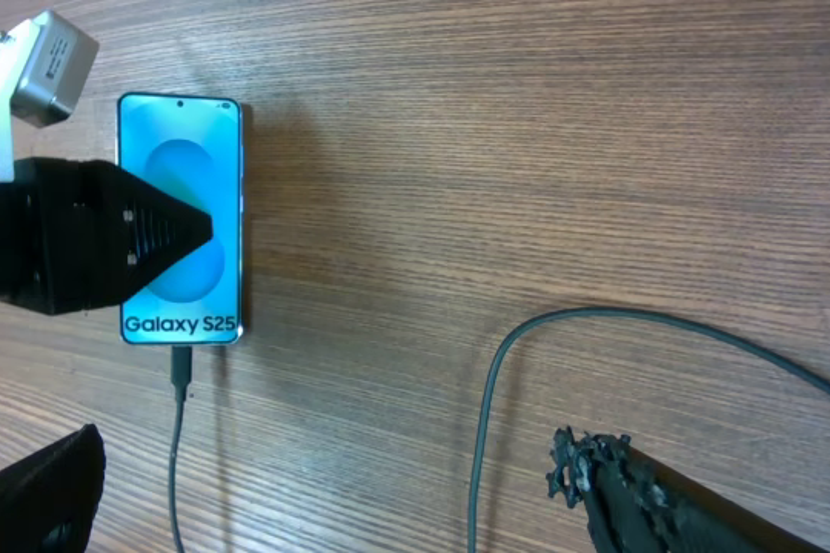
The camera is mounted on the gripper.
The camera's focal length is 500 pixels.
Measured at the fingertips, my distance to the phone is 23 cm.
